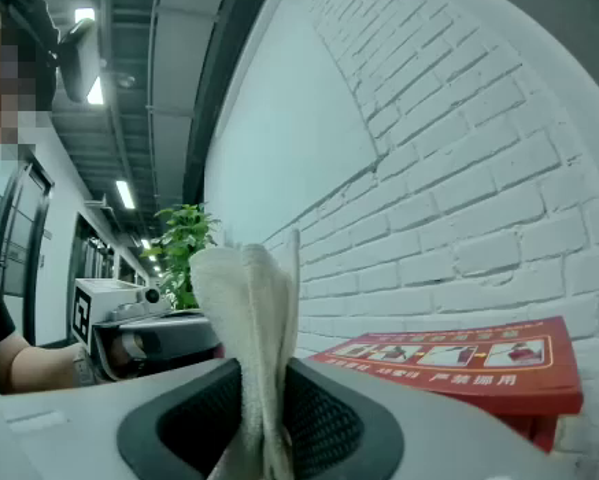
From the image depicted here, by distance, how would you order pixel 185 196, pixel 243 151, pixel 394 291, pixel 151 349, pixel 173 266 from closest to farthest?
pixel 151 349 → pixel 394 291 → pixel 173 266 → pixel 243 151 → pixel 185 196

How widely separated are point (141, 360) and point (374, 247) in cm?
51.5

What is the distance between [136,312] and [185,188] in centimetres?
391.5

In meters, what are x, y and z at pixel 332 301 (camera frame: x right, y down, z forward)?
(0.105, 0.189, 0.633)

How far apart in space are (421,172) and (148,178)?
4.067m

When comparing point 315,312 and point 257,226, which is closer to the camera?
point 315,312

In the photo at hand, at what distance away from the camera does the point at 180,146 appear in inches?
101.36

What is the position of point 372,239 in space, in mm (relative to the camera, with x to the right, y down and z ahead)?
(187, -3, 530)

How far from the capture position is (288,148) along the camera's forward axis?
2.903 feet

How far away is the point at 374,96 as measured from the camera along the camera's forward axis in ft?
1.684

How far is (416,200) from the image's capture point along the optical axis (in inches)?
17.07

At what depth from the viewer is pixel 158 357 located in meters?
0.123

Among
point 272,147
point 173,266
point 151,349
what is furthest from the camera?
point 173,266

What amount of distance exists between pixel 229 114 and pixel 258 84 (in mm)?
797

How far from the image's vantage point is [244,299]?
92 millimetres

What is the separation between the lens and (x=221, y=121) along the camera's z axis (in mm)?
1951

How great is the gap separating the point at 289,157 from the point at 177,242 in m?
0.888

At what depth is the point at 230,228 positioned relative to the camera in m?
1.566

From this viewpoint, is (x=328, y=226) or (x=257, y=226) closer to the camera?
(x=328, y=226)

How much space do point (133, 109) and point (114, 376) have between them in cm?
318.8

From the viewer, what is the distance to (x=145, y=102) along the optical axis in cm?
190.1

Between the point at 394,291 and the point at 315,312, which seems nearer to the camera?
the point at 394,291

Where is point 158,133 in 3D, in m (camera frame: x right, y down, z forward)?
(-1.848, -1.487, 2.263)
